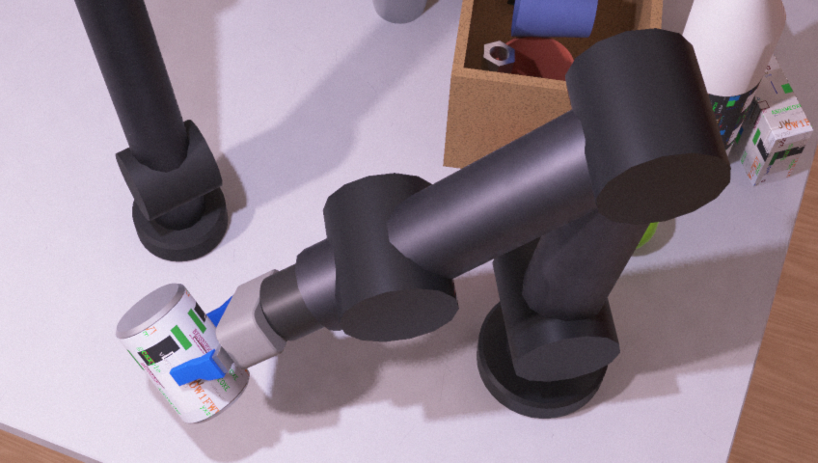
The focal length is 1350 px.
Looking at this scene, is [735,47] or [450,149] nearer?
[735,47]

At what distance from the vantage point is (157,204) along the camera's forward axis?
1298 mm

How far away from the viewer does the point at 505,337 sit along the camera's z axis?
1.330m

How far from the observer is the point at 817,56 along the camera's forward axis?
154.5cm

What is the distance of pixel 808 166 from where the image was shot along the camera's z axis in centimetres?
147.4

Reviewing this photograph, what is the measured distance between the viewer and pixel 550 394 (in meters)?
1.302

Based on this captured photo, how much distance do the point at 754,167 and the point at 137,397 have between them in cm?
68.7

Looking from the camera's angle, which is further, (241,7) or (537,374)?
(241,7)

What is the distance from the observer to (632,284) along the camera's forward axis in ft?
4.594

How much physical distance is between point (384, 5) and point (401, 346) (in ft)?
1.327

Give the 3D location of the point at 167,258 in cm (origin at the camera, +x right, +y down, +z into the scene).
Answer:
(-24.9, 2.7, 139.1)

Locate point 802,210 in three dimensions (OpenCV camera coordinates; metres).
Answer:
(0.736, -0.039, 2.529)

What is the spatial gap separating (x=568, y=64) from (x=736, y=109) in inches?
7.27

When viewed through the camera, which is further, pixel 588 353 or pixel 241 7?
pixel 241 7

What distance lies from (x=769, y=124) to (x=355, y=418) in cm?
51.7

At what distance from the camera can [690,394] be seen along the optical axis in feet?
4.408

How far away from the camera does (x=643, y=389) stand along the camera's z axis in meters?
1.345

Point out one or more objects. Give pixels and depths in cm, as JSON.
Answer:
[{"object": "nut", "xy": [499, 53], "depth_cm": 141.4}]
